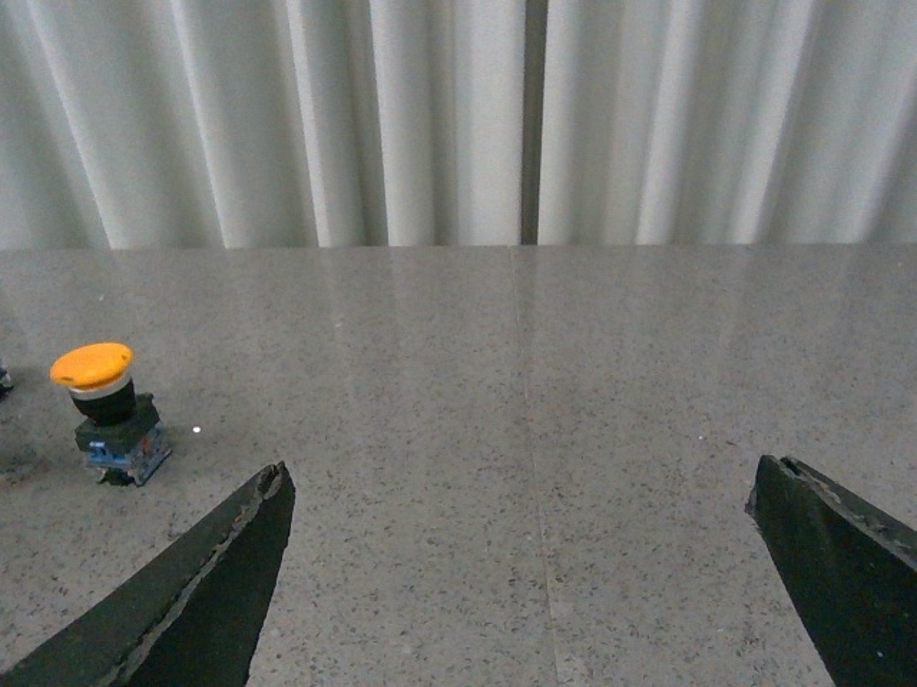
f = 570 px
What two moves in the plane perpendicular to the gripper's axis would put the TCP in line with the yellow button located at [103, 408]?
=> 19.9cm left; 11.0cm down.
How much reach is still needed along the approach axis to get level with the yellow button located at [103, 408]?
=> 17.1cm.
